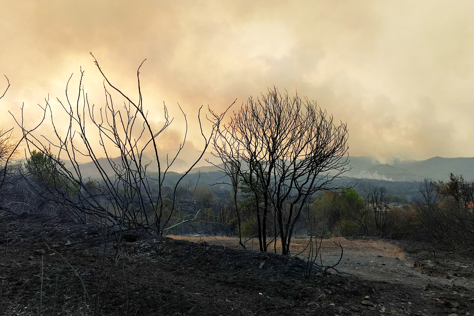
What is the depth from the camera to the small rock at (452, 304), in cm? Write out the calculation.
Edges: (444, 302), (459, 306)
Physical span parallel to the image plane ≈ 19.3 cm
Span in the image = sqrt((459 - 444)^2 + (306 - 302)^2) = 16 px
Focal length ≈ 260 px
Depth = focal length * physical span / span in the image = 260 * 19.3 / 16 = 313.6 cm
